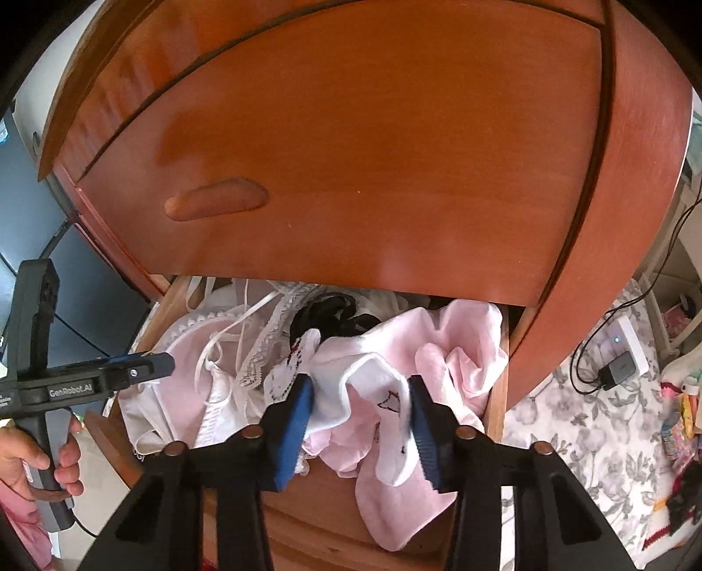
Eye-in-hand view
By my estimate, the black garment at (x=328, y=312) is 194 mm from the camera.
In camera coordinates, the point at (x=428, y=151) has a depth of 83 mm.
Between the point at (x=237, y=424) and the point at (x=462, y=420), the greater distance from the camera belongs to the point at (x=237, y=424).
Measured from the camera, the closer of the point at (x=248, y=242) and the point at (x=227, y=289) is the point at (x=248, y=242).
The z-distance from the camera to the point at (x=474, y=361) is 148 mm.
distance from the black garment at (x=328, y=312) to the point at (x=474, y=361) is roughly 105 mm
The camera is separated from the point at (x=493, y=278) by 125 mm.
